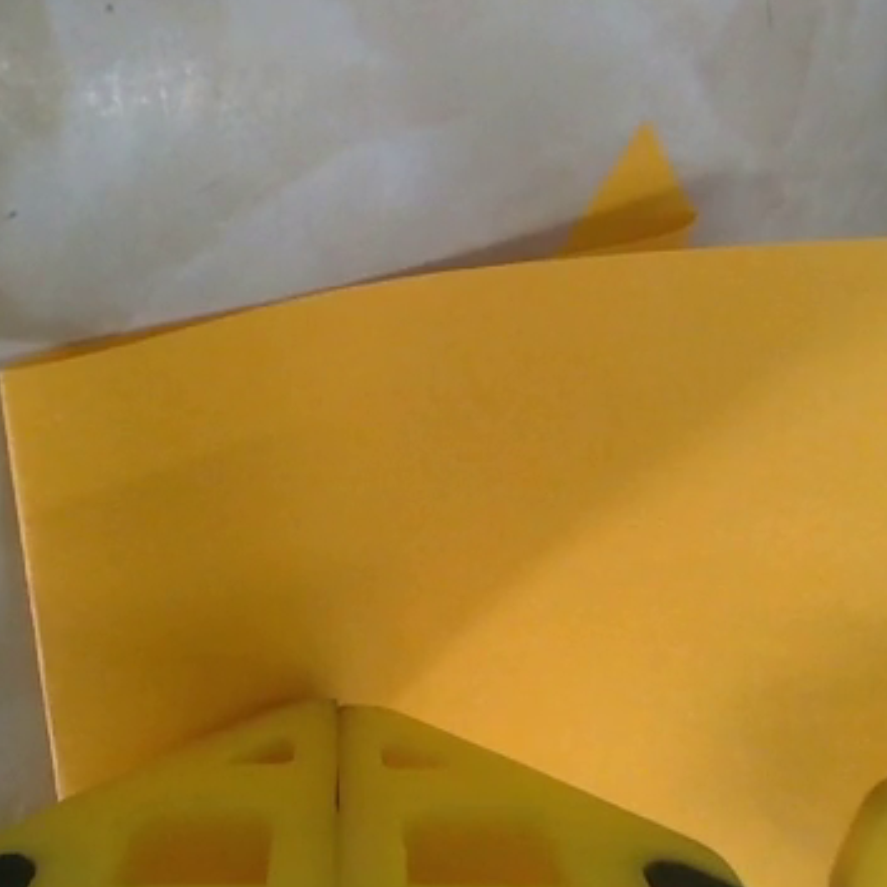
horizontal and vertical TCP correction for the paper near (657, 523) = right: 3.3cm, up: 1.4cm
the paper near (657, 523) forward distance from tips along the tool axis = 1.9cm
